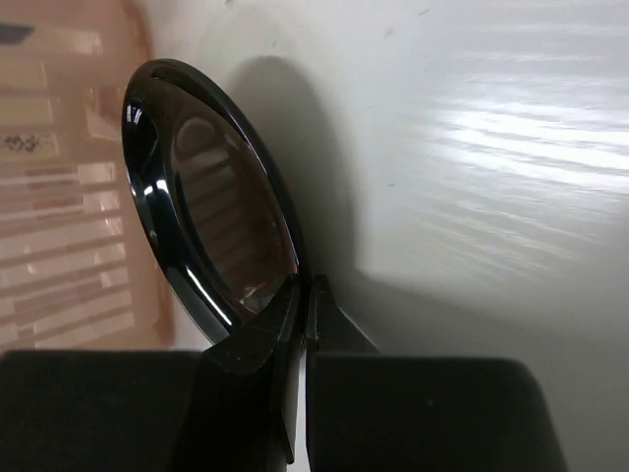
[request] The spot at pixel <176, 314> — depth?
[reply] 359 millimeters.
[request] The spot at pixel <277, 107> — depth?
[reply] 157 millimeters.
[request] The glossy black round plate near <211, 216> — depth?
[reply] 201 millimeters.
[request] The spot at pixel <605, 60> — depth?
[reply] 67 millimeters.
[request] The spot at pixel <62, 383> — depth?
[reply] 32 millimeters.
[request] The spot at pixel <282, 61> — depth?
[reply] 148 millimeters.
